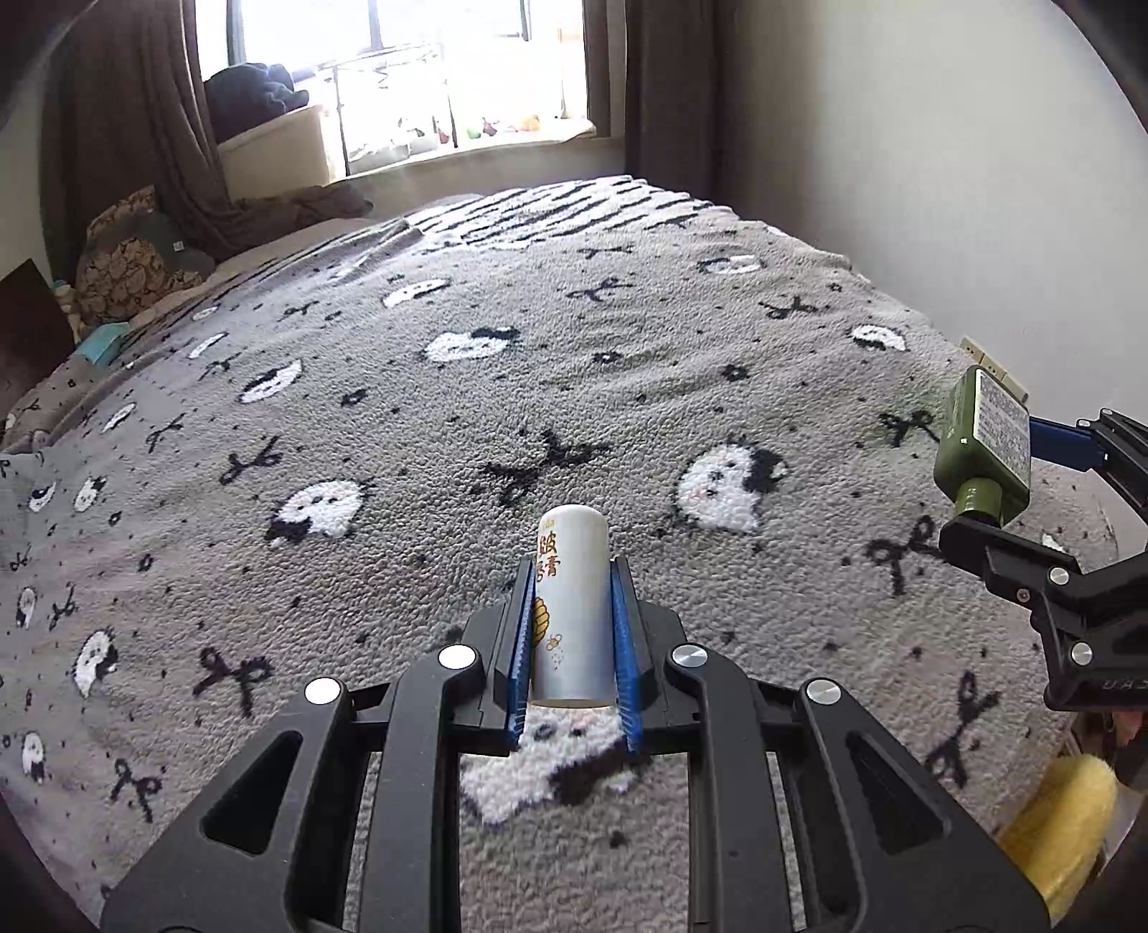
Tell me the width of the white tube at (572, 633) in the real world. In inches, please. 0.7 in
